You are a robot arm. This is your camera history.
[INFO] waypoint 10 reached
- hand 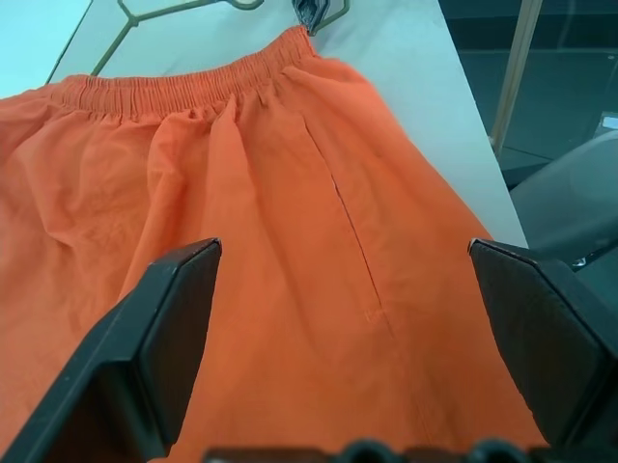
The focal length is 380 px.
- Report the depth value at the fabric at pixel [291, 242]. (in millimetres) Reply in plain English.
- I'd say 190 millimetres.
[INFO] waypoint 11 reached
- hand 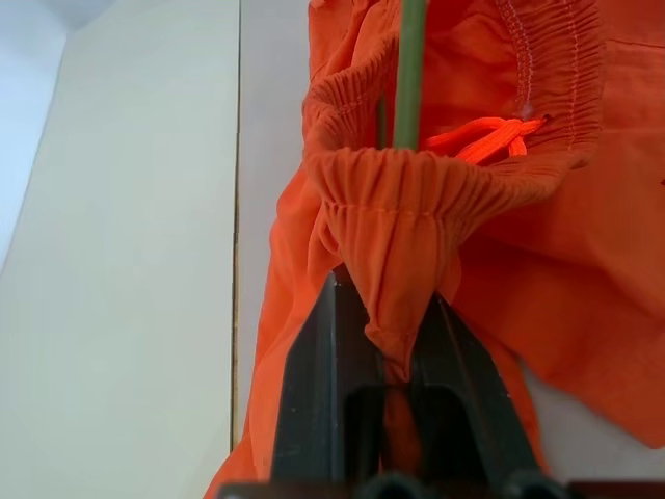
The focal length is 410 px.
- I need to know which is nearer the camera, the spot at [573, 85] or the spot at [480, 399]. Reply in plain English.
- the spot at [480, 399]
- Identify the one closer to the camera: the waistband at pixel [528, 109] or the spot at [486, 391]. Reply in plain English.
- The closer one is the spot at [486, 391].
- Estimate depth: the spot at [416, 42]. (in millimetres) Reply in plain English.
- Approximately 81 millimetres.
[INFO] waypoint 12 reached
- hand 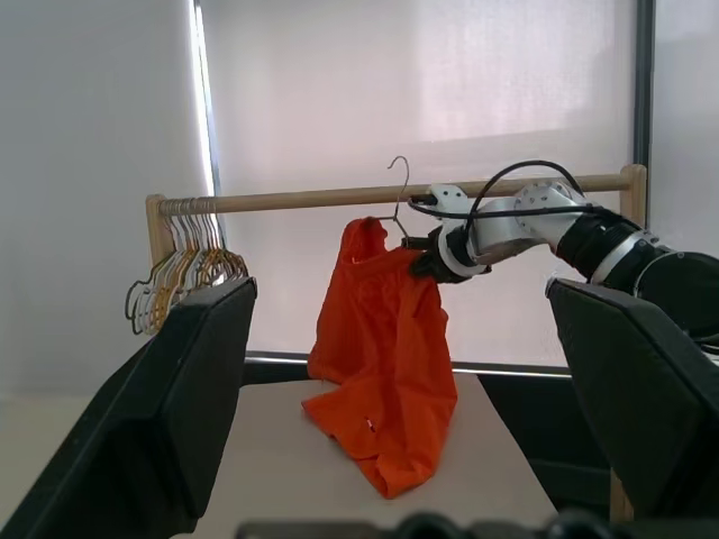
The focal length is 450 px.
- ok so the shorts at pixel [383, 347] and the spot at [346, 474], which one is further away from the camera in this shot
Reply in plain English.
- The shorts at pixel [383, 347], I'd say.
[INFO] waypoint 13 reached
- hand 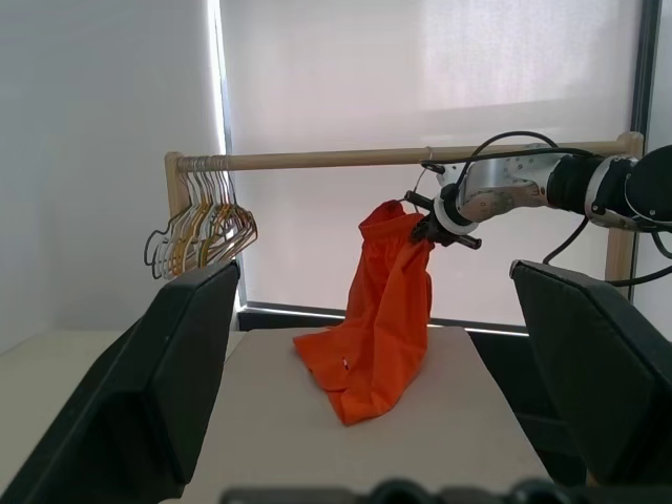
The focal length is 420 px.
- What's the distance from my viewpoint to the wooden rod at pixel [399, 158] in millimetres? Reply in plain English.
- Around 667 millimetres.
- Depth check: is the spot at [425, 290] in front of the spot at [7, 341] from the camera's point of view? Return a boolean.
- true
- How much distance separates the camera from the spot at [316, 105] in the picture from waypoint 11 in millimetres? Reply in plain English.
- About 89 millimetres from the camera.
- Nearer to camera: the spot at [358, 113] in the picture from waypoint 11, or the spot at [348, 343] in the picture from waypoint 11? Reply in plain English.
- Should be the spot at [348, 343] in the picture from waypoint 11.
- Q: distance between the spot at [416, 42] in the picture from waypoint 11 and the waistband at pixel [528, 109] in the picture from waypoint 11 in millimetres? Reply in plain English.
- The distance is about 51 millimetres.
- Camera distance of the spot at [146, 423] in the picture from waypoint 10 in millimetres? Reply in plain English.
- 64 millimetres from the camera.
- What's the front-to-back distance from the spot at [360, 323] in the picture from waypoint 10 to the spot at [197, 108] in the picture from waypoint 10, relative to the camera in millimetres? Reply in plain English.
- The spot at [197, 108] in the picture from waypoint 10 is 94 millimetres farther back.
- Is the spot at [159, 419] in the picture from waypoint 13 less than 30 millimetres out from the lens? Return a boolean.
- false
